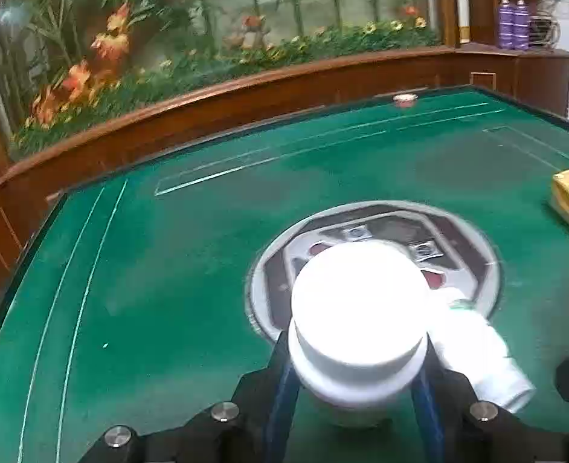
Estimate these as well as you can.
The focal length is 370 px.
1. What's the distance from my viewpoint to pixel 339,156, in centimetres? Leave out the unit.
40.9
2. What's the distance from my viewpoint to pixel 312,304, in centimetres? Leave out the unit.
8.4
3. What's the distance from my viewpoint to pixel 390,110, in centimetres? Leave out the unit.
52.0
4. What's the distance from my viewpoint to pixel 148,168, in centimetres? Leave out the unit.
51.1
